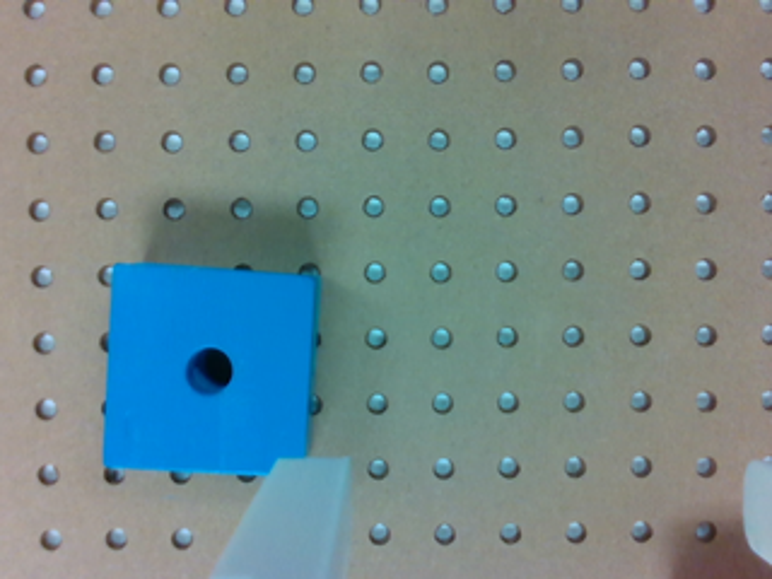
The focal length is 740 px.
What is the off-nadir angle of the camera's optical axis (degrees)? 2
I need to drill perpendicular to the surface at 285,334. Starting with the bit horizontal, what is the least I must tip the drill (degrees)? 89
